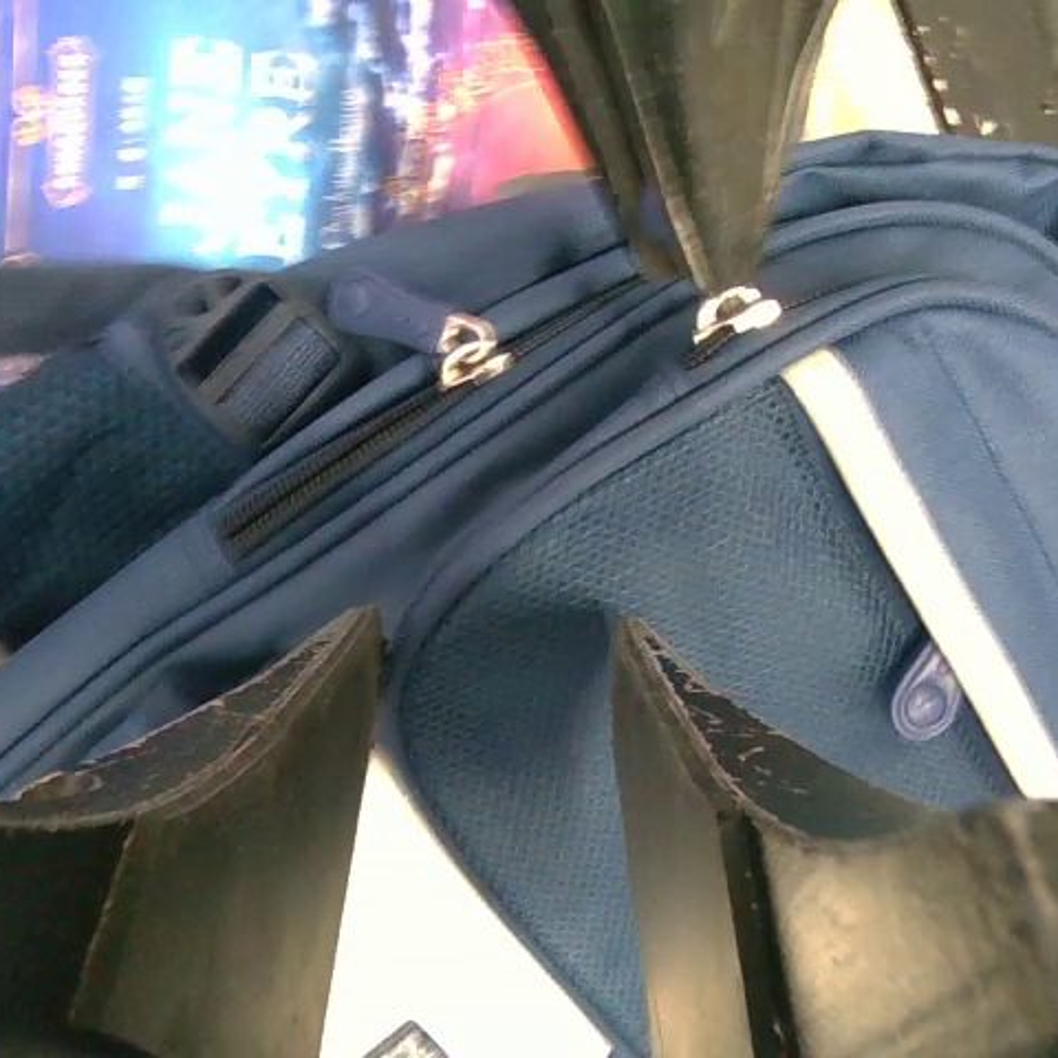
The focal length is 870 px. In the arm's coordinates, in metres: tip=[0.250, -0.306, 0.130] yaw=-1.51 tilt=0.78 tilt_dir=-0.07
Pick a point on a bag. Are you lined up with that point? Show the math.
Bag: at (937, 490)
Where the gripper would land if lowered straight down: (496, 637)
Offset right in the image ≈ 0.078 m
Offset up in the image ≈ 0.026 m
Image right, in the arm's axes = (cos(yaw), sin(yaw)) = (cos(-1.51), sin(-1.51)) = (0.061, -0.998)
Image up, in the arm's axes = (-sin(yaw), cos(yaw)) = (0.998, 0.061)
Move = offset right * image right + offset up * image up = 0.078 * (0.061, -0.998) + 0.026 * (0.998, 0.061) = (0.031, -0.076) m
New position = tip + move = (0.250, -0.306) + (0.031, -0.076) = (0.281, -0.382) m
Distance to move = sqrt(0.031^2 + (-0.076)^2) = 0.082 m
Lined up (within 0.02 m)? 0.082 >= 0.02, so no
